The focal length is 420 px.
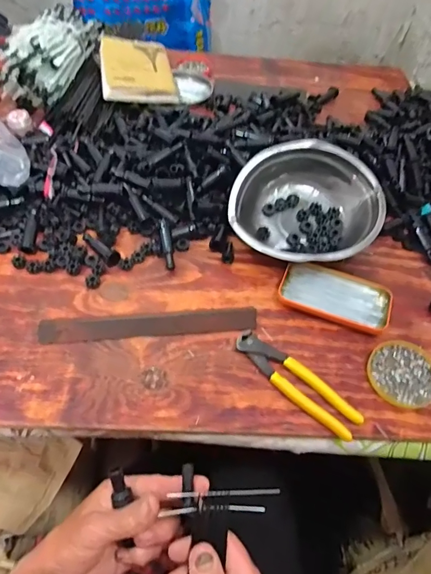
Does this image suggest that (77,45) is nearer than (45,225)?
No

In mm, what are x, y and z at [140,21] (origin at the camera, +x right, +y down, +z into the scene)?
(-271, -957, 1505)

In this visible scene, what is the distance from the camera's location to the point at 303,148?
2.017 feet

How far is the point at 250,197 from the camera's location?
0.618 metres

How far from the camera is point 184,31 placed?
5.107 ft

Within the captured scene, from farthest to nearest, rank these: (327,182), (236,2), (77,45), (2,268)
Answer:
(236,2) → (77,45) → (327,182) → (2,268)

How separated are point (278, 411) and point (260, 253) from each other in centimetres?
23.4

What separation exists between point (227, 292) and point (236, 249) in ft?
0.269

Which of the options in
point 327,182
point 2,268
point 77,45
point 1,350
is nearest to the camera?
point 1,350

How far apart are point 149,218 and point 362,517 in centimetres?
88.4

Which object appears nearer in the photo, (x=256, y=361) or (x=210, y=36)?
(x=256, y=361)

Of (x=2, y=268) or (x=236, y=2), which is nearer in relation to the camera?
(x=2, y=268)

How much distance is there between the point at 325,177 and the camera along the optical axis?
66.0 centimetres

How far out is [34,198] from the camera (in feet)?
2.074

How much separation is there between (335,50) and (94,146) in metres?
1.558

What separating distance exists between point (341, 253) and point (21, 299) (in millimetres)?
429

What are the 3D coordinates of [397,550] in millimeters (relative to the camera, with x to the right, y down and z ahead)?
(381, 552, 872)

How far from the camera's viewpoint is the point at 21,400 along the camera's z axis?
462 millimetres

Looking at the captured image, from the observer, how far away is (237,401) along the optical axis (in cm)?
47.5

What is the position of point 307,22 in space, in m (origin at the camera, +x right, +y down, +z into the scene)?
(0.388, -1.112, 1.754)

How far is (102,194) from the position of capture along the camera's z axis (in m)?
0.626

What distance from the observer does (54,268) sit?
57.1 cm

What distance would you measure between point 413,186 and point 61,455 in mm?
775
